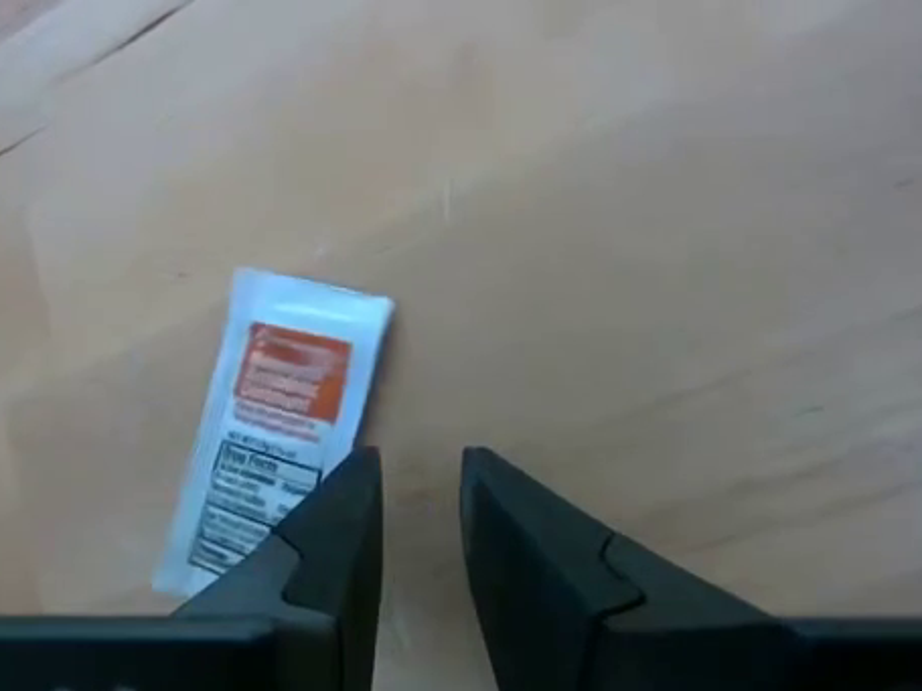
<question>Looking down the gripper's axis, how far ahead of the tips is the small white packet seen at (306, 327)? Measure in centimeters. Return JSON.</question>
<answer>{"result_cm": 0.8}</answer>
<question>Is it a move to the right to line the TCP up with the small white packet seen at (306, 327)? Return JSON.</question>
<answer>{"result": false}</answer>
